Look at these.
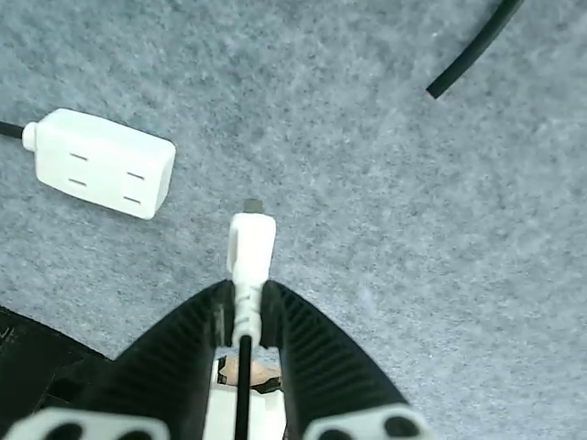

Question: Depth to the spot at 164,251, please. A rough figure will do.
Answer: About 21 cm

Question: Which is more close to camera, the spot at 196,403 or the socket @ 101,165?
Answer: The spot at 196,403

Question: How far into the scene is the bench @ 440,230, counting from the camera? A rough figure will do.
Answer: About 20 cm

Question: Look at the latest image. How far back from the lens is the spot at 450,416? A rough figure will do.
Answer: About 28 cm

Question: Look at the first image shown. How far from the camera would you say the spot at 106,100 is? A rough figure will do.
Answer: About 17 cm

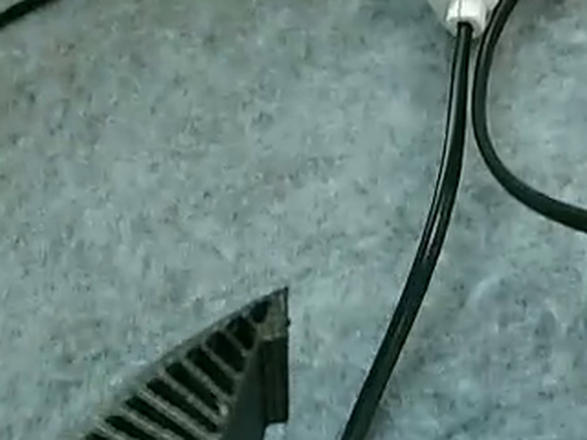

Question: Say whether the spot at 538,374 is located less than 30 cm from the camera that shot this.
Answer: Yes

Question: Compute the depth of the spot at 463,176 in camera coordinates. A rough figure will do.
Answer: About 26 cm

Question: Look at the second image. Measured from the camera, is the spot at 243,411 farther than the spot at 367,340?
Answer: No

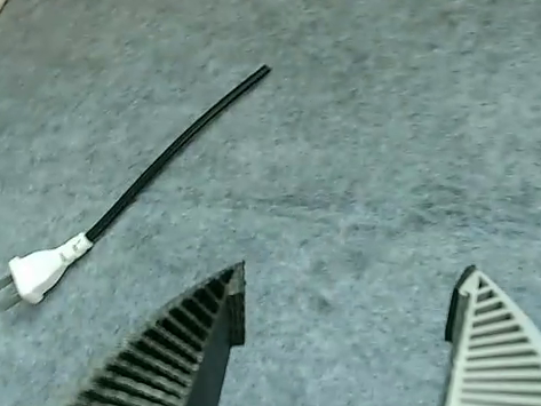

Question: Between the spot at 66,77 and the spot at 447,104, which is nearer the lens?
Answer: The spot at 447,104

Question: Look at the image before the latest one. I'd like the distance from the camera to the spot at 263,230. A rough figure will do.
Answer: About 27 cm

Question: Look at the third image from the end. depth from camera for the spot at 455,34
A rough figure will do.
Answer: About 15 cm

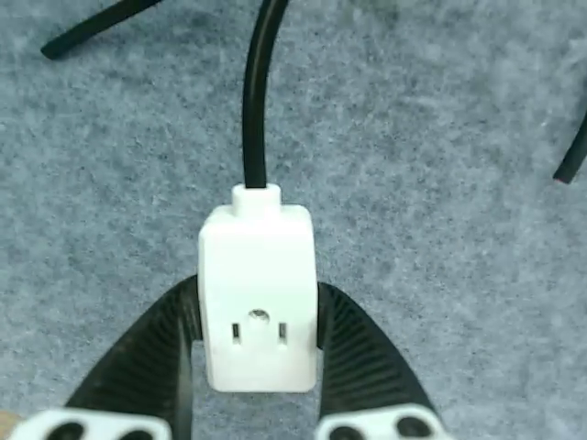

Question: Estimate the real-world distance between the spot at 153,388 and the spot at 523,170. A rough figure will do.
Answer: About 14 cm

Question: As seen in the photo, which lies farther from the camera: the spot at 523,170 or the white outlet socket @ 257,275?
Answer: The spot at 523,170

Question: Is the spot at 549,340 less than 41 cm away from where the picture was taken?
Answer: Yes

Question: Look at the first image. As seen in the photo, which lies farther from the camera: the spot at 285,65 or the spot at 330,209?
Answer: The spot at 330,209

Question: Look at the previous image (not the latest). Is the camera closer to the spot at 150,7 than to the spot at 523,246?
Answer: No

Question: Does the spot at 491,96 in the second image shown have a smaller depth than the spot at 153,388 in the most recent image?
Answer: No

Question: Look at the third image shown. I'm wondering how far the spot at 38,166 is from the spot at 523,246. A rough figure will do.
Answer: About 23 cm

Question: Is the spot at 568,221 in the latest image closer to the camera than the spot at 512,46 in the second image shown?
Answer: Yes

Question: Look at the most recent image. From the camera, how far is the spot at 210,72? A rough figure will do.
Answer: About 16 cm

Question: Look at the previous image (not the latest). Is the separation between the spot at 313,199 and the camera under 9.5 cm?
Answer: No

